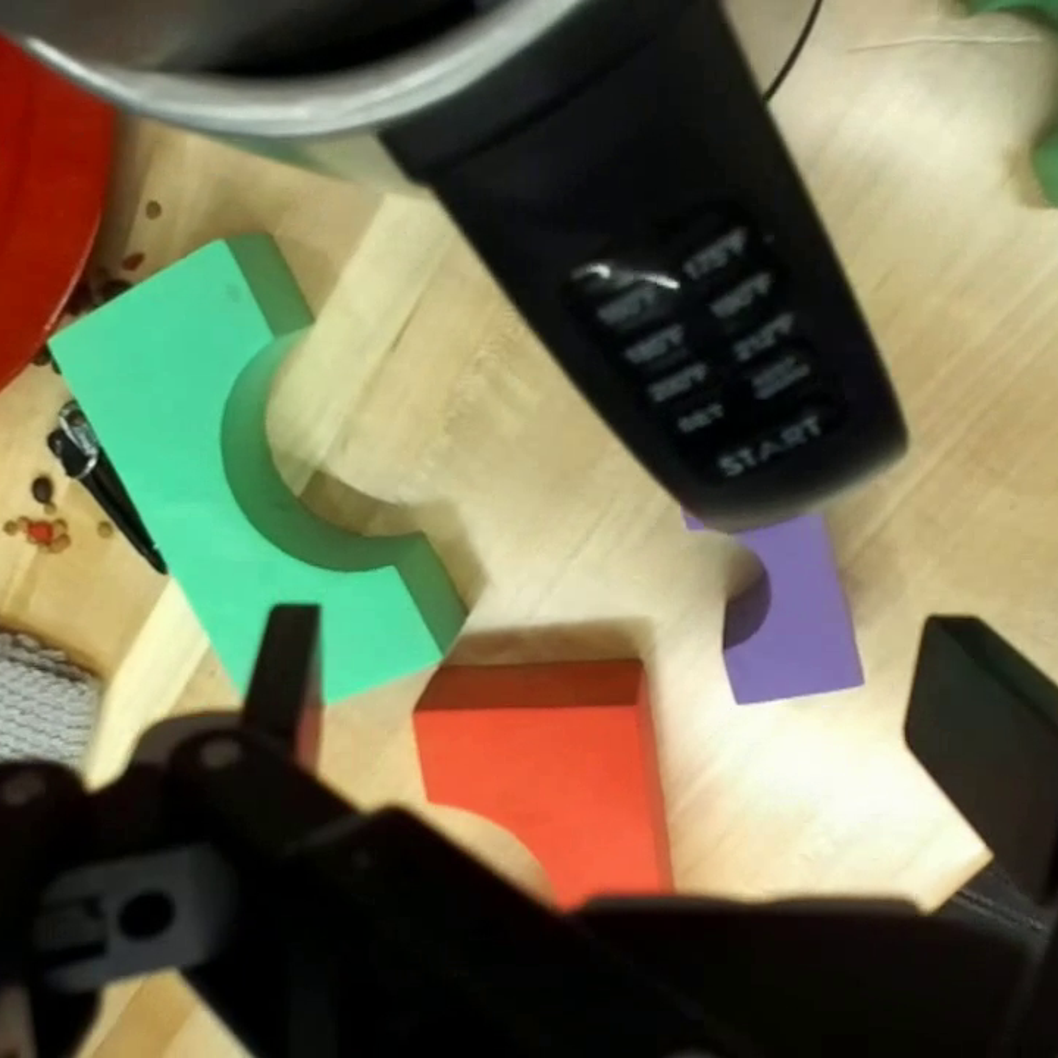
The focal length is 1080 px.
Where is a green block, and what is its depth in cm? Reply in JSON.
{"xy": [169, 357], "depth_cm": 34.8}
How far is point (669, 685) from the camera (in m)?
0.378
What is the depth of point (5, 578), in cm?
43.7
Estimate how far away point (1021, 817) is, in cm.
13.2
